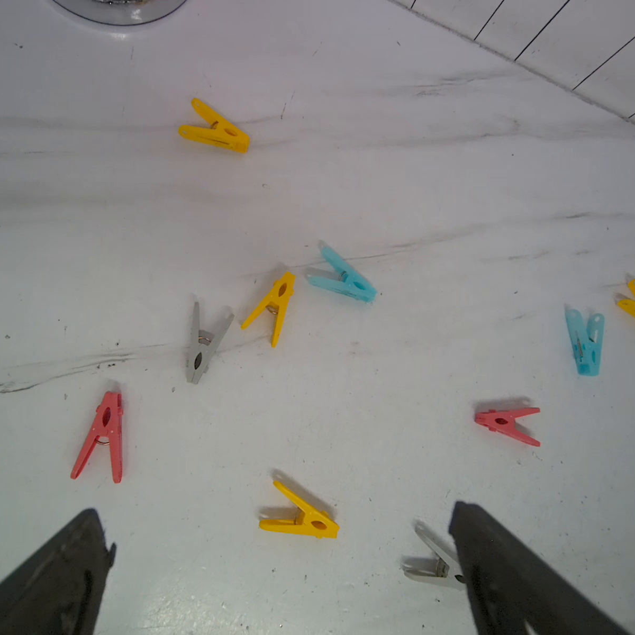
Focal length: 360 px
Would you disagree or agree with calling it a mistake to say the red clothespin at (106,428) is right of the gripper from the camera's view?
Agree
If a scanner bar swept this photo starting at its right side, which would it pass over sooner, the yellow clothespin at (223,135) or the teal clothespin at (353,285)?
The teal clothespin
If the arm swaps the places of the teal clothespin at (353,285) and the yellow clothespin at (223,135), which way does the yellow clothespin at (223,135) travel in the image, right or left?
Right
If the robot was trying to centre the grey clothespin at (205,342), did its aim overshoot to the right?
Yes
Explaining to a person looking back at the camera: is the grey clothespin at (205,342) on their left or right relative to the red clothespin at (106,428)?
Left
